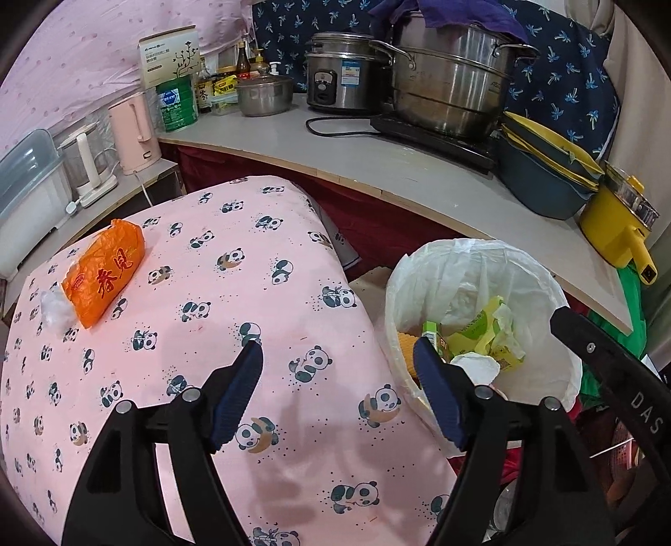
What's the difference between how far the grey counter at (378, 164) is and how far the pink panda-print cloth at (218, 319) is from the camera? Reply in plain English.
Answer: The grey counter at (378, 164) is 7.0 inches farther back.
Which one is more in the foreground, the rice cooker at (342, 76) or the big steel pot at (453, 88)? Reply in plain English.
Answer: The big steel pot is closer.
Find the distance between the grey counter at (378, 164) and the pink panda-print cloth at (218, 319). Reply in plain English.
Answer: Looks like 13.7 inches.
